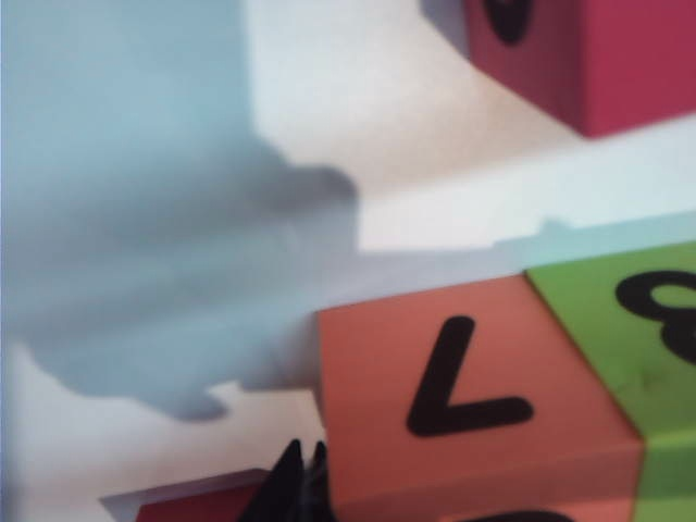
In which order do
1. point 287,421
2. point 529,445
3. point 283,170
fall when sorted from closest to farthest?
point 529,445
point 283,170
point 287,421

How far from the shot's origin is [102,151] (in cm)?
10.0

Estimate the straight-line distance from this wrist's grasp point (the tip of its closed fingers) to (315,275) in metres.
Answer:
0.042

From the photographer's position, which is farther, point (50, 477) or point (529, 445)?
point (50, 477)

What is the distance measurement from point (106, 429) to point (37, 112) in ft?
0.289

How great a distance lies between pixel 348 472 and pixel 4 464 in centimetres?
12.3

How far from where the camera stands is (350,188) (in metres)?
0.108

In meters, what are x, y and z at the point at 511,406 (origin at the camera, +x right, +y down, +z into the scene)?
(0.027, 0.025, 0.086)

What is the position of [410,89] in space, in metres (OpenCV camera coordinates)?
(0.011, -0.034, 0.098)

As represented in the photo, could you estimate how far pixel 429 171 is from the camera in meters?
0.108

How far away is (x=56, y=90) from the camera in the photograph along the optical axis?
0.093 meters

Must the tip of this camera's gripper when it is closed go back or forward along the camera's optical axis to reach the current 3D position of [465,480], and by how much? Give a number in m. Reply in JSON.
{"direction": "back", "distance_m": 0.019}

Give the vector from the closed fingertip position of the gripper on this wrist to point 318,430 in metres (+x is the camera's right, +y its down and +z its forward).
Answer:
(-0.002, 0.012, 0.052)

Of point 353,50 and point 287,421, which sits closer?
point 353,50

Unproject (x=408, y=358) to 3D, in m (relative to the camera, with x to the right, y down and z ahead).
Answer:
(0.011, 0.020, 0.102)

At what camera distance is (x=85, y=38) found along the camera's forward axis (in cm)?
8.9

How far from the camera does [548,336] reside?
100mm

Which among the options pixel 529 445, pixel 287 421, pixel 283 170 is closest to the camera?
pixel 529 445

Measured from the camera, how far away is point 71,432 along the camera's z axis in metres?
0.139

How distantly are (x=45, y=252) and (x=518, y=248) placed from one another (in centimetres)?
10.9

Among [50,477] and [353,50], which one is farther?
[50,477]

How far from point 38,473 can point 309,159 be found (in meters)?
0.127

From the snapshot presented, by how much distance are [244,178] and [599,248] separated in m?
0.087

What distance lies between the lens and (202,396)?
137 mm

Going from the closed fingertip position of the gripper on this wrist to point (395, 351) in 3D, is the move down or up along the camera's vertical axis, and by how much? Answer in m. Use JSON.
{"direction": "up", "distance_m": 0.019}

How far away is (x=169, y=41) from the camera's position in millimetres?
90

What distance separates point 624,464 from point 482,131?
0.067 meters
